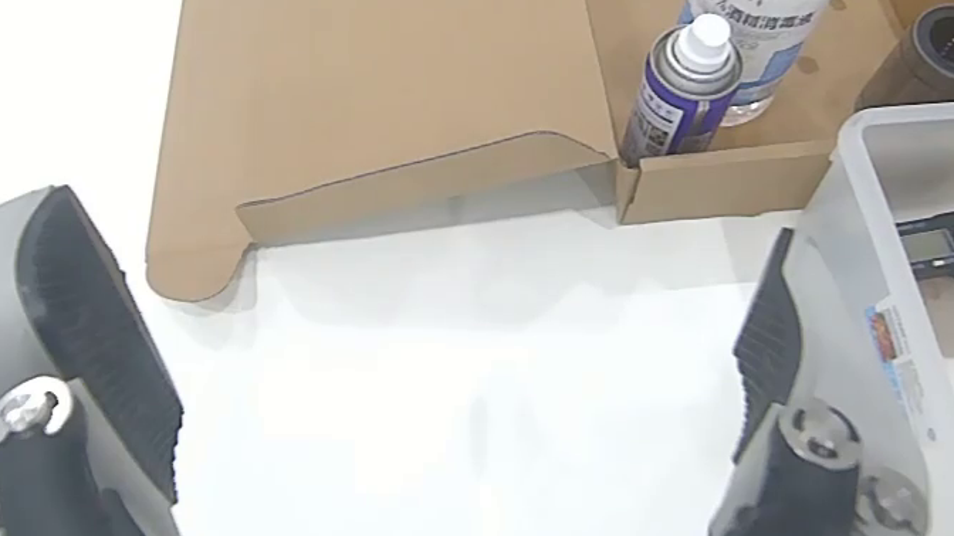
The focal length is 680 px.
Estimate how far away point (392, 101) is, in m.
0.39
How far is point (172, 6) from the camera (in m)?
0.49
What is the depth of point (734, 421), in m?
0.33
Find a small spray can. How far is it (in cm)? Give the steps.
Pixel: (694, 65)
Opposite edges: (643, 81), (727, 106)
Apparent size = sqrt((727 - 643)^2 + (106 - 81)^2) = 88 px
True size ≈ 4.0 cm
Depth = focal length * true size / apparent size = 680 * 4.0 / 88 = 30.9 cm
